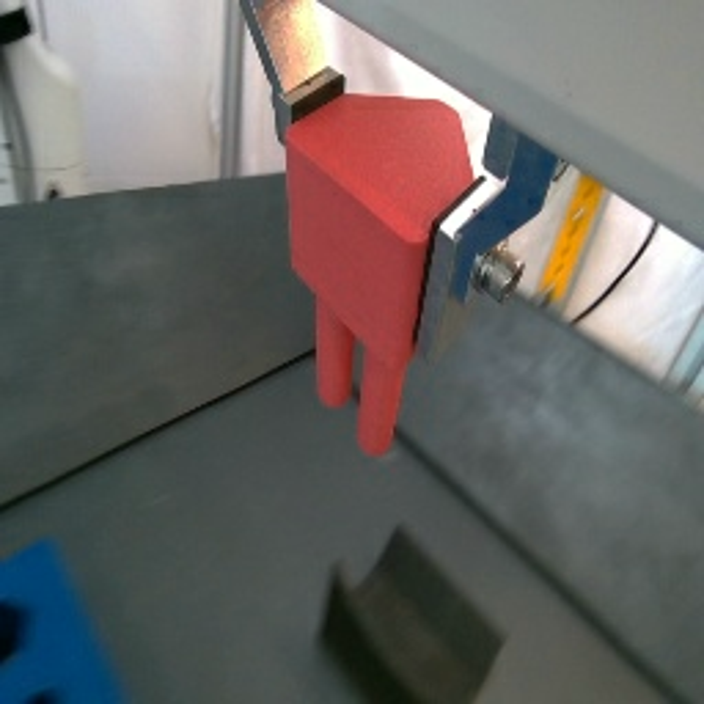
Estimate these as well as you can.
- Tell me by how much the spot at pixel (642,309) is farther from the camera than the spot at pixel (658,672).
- about 14.6 cm
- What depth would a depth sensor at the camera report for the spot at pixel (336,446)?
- about 53.1 cm
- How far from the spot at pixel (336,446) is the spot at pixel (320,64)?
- about 42.5 cm
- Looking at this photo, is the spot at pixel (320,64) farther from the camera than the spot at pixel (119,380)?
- no
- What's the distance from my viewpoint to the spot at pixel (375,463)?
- about 52.7 cm
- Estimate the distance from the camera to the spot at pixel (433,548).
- about 45.9 cm
